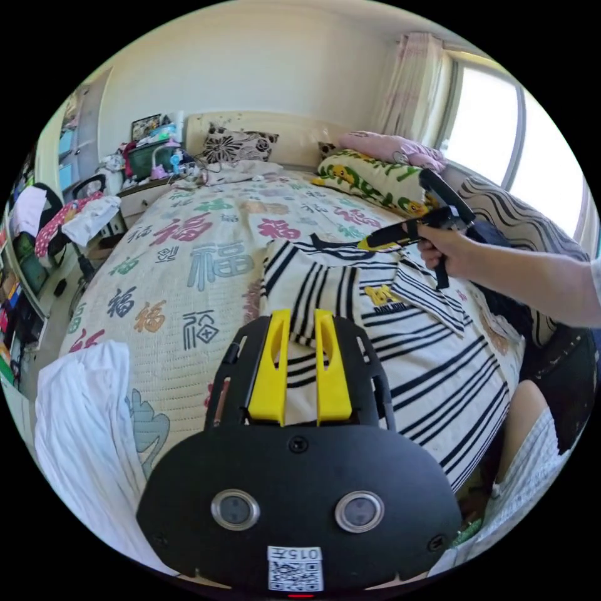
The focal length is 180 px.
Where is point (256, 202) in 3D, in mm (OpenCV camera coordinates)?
(-212, -467, 694)

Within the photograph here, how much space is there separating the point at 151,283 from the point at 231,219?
0.37 metres

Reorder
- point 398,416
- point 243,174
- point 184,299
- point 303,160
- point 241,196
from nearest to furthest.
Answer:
point 398,416
point 184,299
point 241,196
point 243,174
point 303,160

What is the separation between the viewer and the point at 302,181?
1.20 meters

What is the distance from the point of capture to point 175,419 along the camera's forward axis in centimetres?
17.1

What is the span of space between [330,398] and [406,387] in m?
0.28

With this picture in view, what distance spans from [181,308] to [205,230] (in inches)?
13.04

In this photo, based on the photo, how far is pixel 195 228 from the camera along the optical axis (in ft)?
1.63

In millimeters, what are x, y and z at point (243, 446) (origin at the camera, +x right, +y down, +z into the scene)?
(-19, 45, 44)

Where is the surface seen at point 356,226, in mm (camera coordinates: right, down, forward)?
(220, -330, 662)

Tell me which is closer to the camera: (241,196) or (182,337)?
(182,337)

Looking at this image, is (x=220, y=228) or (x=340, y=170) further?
(x=340, y=170)

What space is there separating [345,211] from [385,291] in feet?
1.87

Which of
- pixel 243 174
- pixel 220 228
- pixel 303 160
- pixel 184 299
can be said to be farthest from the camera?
pixel 303 160

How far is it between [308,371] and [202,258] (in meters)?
0.37

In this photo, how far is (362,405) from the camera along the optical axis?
62 millimetres

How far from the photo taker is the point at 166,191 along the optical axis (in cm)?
83.5

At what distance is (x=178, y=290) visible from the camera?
312mm

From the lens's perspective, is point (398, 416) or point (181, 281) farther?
point (181, 281)

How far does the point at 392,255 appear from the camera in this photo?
21.32 inches

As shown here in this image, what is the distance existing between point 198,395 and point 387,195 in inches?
56.91

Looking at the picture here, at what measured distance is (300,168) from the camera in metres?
1.63

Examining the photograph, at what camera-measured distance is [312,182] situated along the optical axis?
117.2 cm
